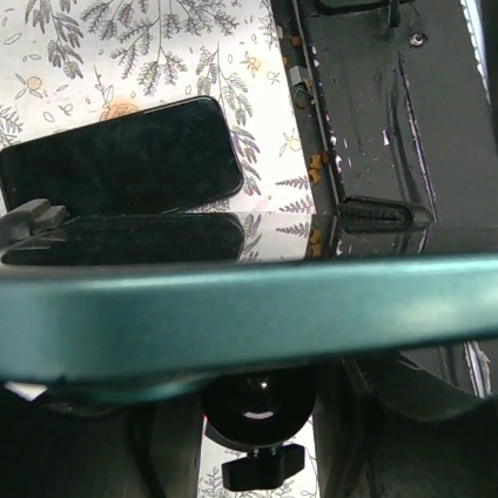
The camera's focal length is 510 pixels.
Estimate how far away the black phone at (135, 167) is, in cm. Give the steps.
Physical size: about 14.7 cm
Edge pixels: (4, 201), (232, 142)
Size in the image = sqrt((232 - 4)^2 + (201 - 142)^2) = 236 px
Depth = focal length * physical size / size in the image = 510 * 14.7 / 236 = 31.8 cm
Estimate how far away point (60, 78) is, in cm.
33.4
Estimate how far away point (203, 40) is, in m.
0.348
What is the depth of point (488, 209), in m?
0.346
